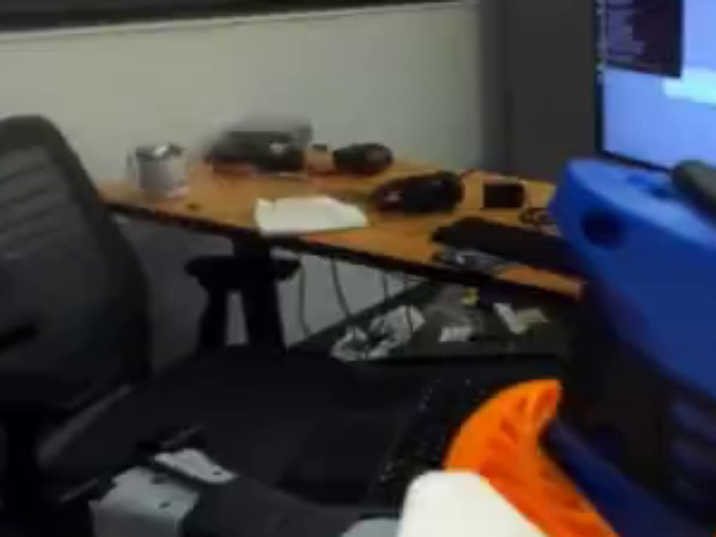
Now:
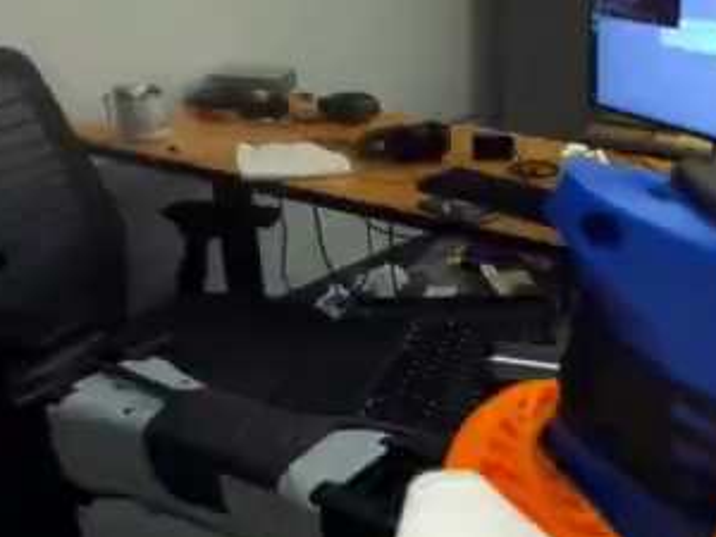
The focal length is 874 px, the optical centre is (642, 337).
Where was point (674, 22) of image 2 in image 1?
[677, 73]
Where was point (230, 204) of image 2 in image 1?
[249, 258]
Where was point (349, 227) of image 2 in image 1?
[366, 281]
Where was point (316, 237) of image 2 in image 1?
[333, 287]
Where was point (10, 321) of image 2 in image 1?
[41, 384]
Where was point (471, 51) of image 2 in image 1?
[481, 96]
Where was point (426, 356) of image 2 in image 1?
[442, 416]
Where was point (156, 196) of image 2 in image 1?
[177, 253]
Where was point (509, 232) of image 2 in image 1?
[521, 282]
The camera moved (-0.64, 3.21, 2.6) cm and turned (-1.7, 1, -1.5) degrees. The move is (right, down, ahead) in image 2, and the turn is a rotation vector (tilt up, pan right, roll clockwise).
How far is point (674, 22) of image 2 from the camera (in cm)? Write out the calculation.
In image 1: (677, 73)
Lens distortion: small
Corrected for the turn = (677, 73) rotated by (1.7, -1, 1.5) degrees = (669, 45)
Parallax in y = 45 - 22 = 23 px
Pixels from centre = 45 - 337 = -292 px
Depth = (focal length · move down - pixels from centre · move ahead) / parallax = (874 · 3.21 - (-292) · 2.6) / 23 = (2805.54 - (-759.2)) / 23 = 3564.74 / 23 = 155.0 cm
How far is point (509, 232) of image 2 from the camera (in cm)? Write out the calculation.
In image 1: (521, 282)
Lens distortion: small
Corrected for the turn = (521, 282) rotated by (1.7, -1, 1.5) degrees = (507, 252)
Parallax in y = 252 - 232 = 20 px
Pixels from centre = 252 - 337 = -85 px
Depth = (focal length · move down - pixels from centre · move ahead) / parallax = (874 · 3.21 - (-85) · 2.6) / 20 = (2805.54 - (-221)) / 20 = 3026.54 / 20 = 151.3 cm
